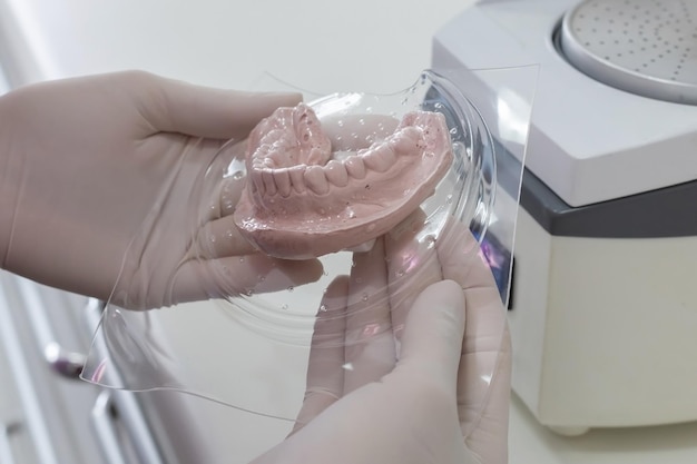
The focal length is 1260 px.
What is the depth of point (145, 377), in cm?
38.1
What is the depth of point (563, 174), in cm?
37.3
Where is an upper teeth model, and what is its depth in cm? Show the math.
Pixel: (336, 181)
Edges: (236, 208), (450, 146)
Size in pixels = √((450 − 236)² + (208 − 146)²) = 223 px
Physical size ≈ 6.7 cm
Depth = focal length × physical size / size in pixels = 1260 × 6.7 / 223 = 37.9 cm
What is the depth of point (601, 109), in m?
0.385
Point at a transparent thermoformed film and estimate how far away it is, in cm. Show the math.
Pixel: (370, 257)
Edges: (116, 387), (530, 114)
Size in pixels = √((530 − 116)² + (387 − 114)²) = 496 px
Physical size ≈ 15.2 cm
Depth = focal length × physical size / size in pixels = 1260 × 15.2 / 496 = 38.6 cm
